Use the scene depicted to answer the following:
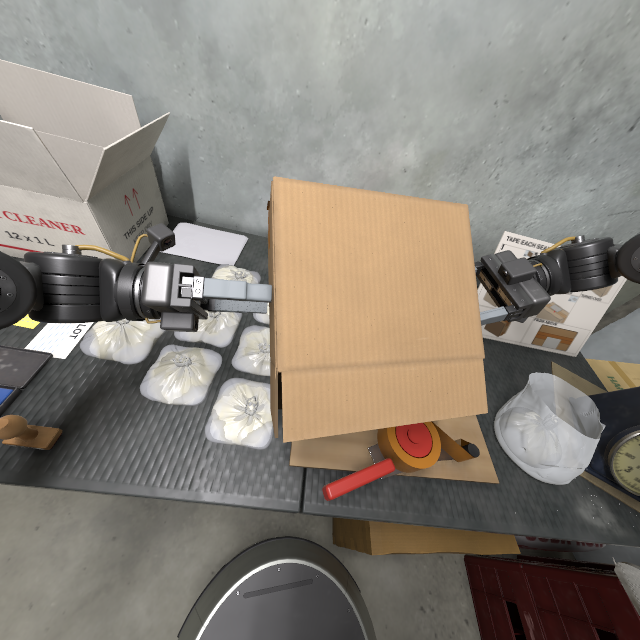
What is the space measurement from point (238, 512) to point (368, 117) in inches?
53.09

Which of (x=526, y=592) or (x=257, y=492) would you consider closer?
(x=257, y=492)

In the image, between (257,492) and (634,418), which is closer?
(257,492)

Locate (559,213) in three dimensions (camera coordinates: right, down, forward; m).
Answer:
(0.712, -0.317, 0.747)

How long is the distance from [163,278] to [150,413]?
328mm

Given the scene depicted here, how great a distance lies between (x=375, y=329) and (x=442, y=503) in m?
0.409

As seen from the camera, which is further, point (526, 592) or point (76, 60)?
point (526, 592)

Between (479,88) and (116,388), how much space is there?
0.979 metres

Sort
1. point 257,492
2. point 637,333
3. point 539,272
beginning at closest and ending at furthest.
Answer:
point 539,272, point 257,492, point 637,333

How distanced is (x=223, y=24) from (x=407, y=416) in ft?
2.635

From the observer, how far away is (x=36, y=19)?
0.522 meters

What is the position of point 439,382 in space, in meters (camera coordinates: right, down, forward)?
(0.152, 0.080, 0.320)

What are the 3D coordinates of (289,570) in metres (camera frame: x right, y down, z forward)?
(-0.087, 0.712, 0.714)

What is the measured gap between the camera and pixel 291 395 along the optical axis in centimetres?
26.8

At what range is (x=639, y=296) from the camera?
955mm

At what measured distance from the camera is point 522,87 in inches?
21.59

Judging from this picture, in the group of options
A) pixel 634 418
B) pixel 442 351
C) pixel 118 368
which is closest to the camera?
pixel 442 351

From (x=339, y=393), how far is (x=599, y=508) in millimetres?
697

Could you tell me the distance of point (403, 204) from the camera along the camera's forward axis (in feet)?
1.101

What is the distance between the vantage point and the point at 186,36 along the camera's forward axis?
52.6 centimetres

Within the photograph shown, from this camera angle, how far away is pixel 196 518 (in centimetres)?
92.7

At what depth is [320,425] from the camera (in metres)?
0.273

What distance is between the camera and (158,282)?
0.261 meters
